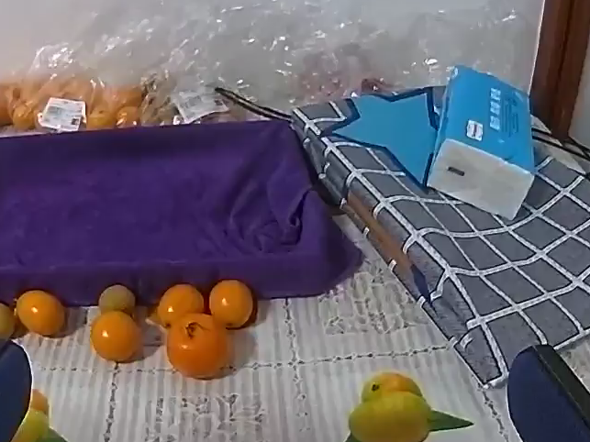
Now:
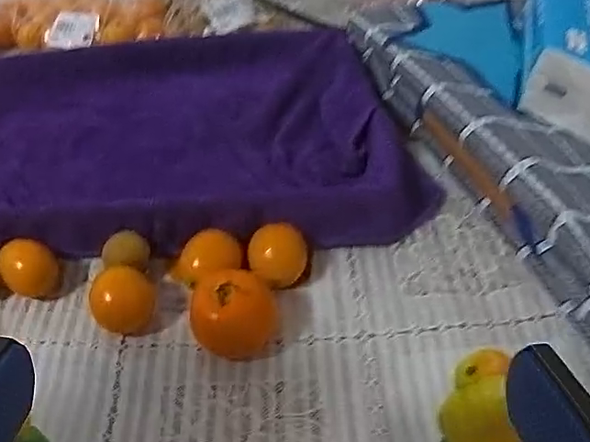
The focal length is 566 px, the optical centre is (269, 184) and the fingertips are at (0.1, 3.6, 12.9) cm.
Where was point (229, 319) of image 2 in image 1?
[196, 349]
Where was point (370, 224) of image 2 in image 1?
[301, 281]
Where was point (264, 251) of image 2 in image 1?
[221, 301]
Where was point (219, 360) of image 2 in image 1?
[188, 380]
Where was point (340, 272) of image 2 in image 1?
[278, 317]
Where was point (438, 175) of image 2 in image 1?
[358, 242]
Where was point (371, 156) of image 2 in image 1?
[303, 228]
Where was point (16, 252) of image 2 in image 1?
[31, 300]
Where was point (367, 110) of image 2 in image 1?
[301, 192]
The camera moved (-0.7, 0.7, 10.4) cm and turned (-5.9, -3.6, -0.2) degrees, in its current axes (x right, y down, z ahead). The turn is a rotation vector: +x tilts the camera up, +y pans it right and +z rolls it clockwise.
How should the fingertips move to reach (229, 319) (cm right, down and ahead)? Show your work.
In image 1: (196, 349)
Lens distortion: too large to triangulate
Depth by eye ≈ 25.0 cm
Right of the camera = (x − centre x) × depth ÷ focal length = (229 − 269) × 25.0 ÷ 566 = -1.8 cm
Down from the camera = (y − centre y) × depth ÷ focal length = (319 − 184) × 25.0 ÷ 566 = 6.0 cm
From the fingertips = (right, down, depth) − fingertips = (-1.8, 6.0, 25.0) − (0.1, 3.6, 12.9) = (-1.9, 2.4, 12.1) cm
Between the fingers? no
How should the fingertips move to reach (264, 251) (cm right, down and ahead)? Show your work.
In image 1: (221, 301)
Lens distortion: too large to triangulate
Depth by eye ≈ 29.1 cm
Right of the camera = (x − centre x) × depth ÷ focal length = (264 − 269) × 29.1 ÷ 566 = -0.3 cm
Down from the camera = (y − centre y) × depth ÷ focal length = (251 − 184) × 29.1 ÷ 566 = 3.4 cm
From the fingertips = (right, down, depth) − fingertips = (-0.3, 3.4, 29.1) − (0.1, 3.6, 12.9) = (-0.4, -0.2, 16.2) cm
Between the fingers? no
